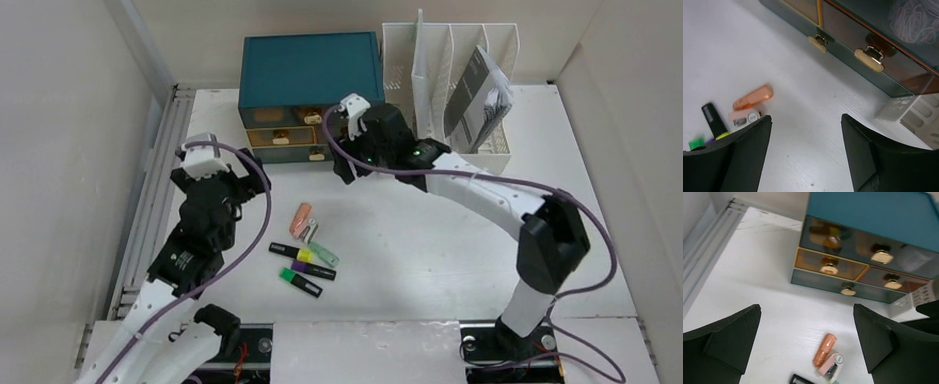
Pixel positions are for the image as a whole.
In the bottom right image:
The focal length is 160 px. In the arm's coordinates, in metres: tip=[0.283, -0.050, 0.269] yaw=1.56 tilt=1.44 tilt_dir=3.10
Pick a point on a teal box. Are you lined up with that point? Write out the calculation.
Teal box: pixel (867, 212)
Going straight down, the gripper lands at: (782, 353)
Gap right in the picture: about 0.123 m
Gap up in the picture: about 0.224 m
Picture right, in the arm's axes = (cos(yaw), sin(yaw)) = (cos(1.56), sin(1.56)) = (0.011, 1.000)
Picture up, in the arm's axes = (-sin(yaw), cos(yaw)) = (-1.000, 0.011)
Move = gap right * picture right + gap up * picture up = 0.123 * (0.011, 1.000) + 0.224 * (-1.000, 0.011) = (-0.223, 0.125) m
Target = tip + move = (0.283, -0.050) + (-0.223, 0.125) = (0.060, 0.075) m
Length of the move = sqrt((-0.223)^2 + 0.125^2) = 0.256 m
Lined up (within 0.02 m)? 0.256 >= 0.02, so no
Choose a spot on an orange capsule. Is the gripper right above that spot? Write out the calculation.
Orange capsule: pixel (825, 349)
Going straight down, the gripper lands at: (782, 353)
Gap right in the picture: about 0.099 m
Gap up in the picture: about 0.011 m
Picture right, in the arm's axes = (cos(yaw), sin(yaw)) = (cos(1.56), sin(1.56)) = (0.011, 1.000)
Picture up, in the arm's axes = (-sin(yaw), cos(yaw)) = (-1.000, 0.011)
Move = gap right * picture right + gap up * picture up = 0.099 * (0.011, 1.000) + 0.011 * (-1.000, 0.011) = (-0.010, 0.099) m
Target = tip + move = (0.283, -0.050) + (-0.010, 0.099) = (0.273, 0.049) m
Length of the move = sqrt((-0.010)^2 + 0.099^2) = 0.100 m
Lined up (within 0.02 m)? 0.100 >= 0.02, so no
